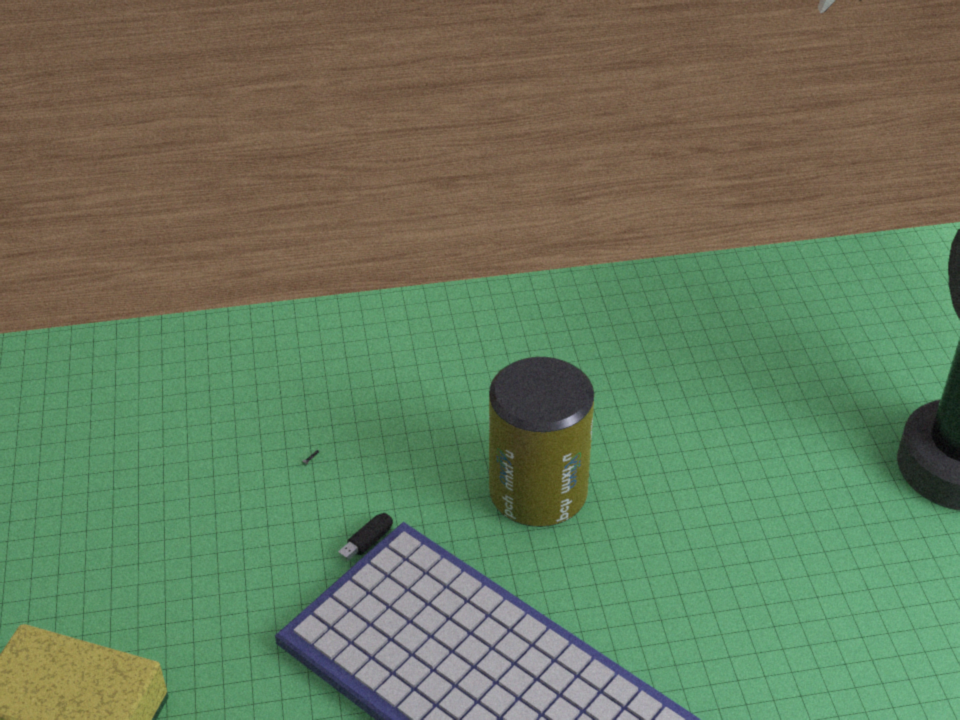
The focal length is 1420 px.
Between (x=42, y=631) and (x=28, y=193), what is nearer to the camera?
(x=42, y=631)

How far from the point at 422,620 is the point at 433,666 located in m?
0.038

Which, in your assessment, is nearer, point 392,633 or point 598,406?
point 392,633

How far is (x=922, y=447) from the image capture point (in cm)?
105.7

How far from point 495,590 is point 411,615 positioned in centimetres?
6.2

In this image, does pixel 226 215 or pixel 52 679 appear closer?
pixel 52 679

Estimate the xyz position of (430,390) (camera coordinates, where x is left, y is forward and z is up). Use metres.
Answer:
(0.040, 1.153, -0.025)

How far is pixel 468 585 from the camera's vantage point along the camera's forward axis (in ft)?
3.249

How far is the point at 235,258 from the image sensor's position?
2751 millimetres

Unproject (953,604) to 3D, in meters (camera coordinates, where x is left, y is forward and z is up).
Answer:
(-0.331, 0.997, -0.171)

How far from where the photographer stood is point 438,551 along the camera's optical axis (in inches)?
39.99

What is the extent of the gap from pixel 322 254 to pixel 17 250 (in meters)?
0.596

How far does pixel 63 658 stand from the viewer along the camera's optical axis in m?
0.922

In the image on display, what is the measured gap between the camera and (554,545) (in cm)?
103.7

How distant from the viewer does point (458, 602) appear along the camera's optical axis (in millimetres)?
980

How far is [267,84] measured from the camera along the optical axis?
3191 millimetres

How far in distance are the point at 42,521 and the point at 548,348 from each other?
0.424 meters

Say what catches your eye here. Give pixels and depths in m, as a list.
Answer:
- can (540, 440): 0.980 m
